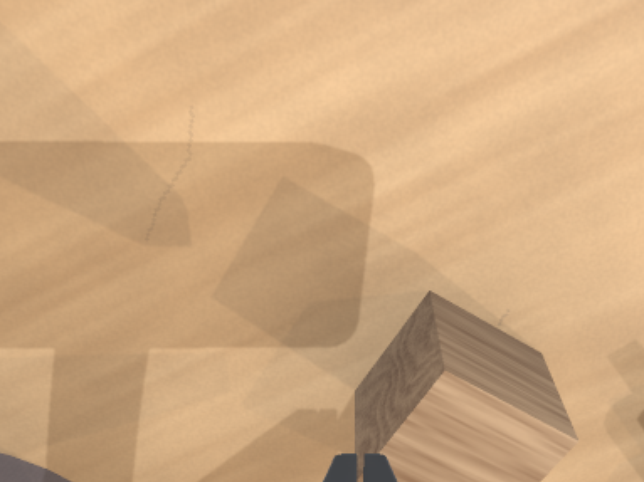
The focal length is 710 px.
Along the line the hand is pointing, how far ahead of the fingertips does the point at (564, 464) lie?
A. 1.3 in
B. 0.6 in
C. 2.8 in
A.
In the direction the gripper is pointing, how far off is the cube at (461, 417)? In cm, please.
0.6 cm
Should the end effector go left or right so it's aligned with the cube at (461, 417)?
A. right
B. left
A.
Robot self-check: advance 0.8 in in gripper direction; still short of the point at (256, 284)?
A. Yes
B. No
A.
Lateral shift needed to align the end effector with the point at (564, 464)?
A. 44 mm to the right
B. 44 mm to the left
A.
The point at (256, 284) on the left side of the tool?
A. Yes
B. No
A.
